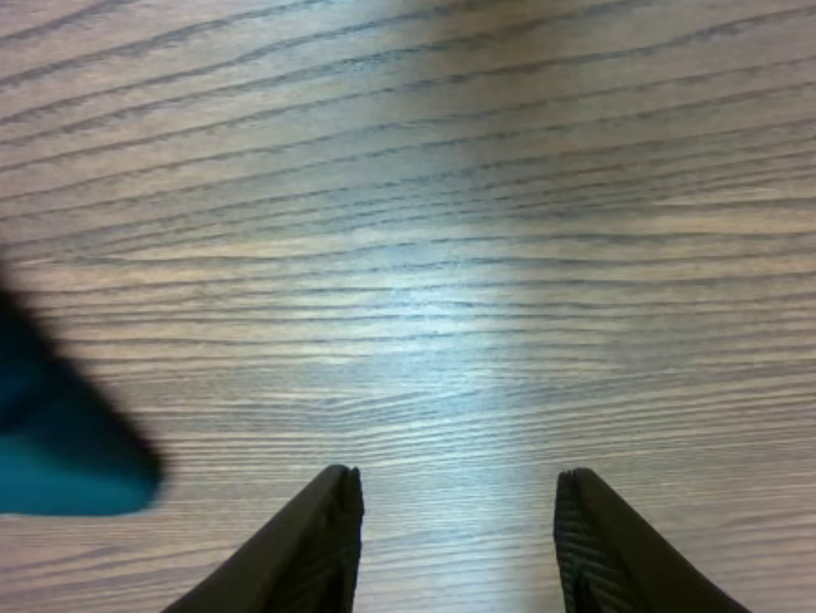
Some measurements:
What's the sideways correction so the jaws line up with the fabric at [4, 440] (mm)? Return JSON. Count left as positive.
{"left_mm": 174}
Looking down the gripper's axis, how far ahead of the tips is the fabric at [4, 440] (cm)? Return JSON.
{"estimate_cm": 11}
